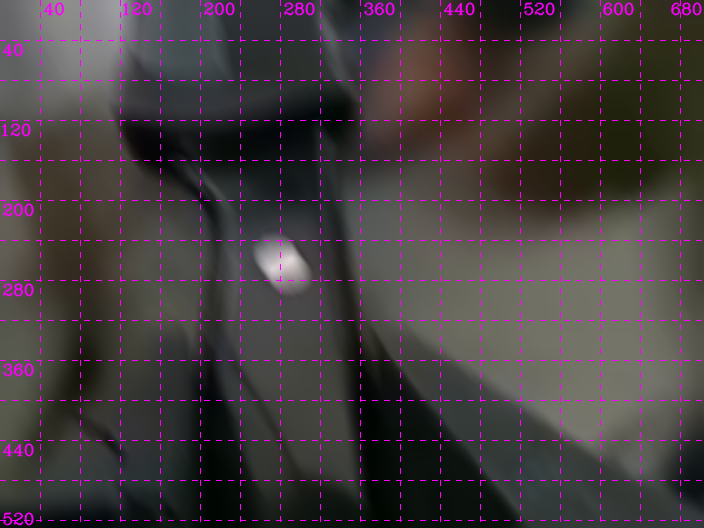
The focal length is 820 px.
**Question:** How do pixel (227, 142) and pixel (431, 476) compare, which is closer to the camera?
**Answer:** Pixel (431, 476)

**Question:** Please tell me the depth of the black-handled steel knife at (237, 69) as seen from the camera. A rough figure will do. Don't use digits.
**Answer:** Eleven centimetres

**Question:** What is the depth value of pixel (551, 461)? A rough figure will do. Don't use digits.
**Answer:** Seven centimetres

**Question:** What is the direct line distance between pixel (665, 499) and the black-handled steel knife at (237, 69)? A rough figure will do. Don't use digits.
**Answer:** Eight centimetres

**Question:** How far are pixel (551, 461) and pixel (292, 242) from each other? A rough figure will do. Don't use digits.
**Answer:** Four centimetres

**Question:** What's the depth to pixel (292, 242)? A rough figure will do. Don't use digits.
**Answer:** Ten centimetres

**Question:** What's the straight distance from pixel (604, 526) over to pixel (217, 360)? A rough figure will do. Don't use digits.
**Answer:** Five centimetres

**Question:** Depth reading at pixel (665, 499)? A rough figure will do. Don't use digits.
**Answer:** Seven centimetres

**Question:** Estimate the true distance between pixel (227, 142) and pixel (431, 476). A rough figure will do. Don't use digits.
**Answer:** Five centimetres

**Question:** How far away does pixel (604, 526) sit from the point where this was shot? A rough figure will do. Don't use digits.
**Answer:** Six centimetres

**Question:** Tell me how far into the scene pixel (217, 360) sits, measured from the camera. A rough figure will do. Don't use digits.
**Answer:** Nine centimetres

